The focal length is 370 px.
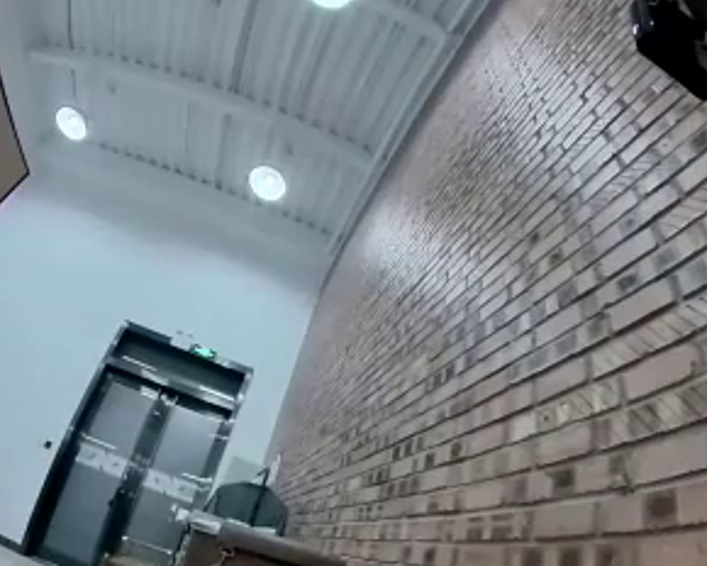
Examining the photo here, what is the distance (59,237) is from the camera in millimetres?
5204

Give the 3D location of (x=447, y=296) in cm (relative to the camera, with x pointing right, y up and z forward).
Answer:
(31.4, -3.8, 123.6)

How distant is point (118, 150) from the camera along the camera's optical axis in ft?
20.834

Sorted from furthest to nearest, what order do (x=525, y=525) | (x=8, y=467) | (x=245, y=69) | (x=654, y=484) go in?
(x=245, y=69) → (x=8, y=467) → (x=525, y=525) → (x=654, y=484)

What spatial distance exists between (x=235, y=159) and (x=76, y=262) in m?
3.028

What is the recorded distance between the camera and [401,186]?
3.232 m

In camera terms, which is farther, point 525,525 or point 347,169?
point 347,169

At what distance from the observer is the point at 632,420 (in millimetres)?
412

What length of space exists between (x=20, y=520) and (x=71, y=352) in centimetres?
229.7

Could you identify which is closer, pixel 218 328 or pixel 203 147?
pixel 218 328

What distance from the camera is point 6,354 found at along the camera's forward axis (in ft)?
12.673

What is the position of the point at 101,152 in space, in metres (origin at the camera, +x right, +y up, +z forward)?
(-4.739, 2.783, 6.496)

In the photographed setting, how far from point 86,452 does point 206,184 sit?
500.8 centimetres

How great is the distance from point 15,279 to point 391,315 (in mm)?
5930

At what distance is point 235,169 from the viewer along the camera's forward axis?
6.408 m

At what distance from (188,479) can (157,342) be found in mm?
2022

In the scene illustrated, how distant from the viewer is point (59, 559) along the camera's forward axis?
8.785 ft

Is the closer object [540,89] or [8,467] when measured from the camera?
[540,89]

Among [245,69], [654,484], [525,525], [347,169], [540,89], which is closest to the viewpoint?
[654,484]

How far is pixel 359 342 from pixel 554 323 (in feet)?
5.007

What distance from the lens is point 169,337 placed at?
4936 millimetres

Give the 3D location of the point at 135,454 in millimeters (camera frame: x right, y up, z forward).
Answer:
(-2813, -2023, 3869)

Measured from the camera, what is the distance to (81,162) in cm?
623.1
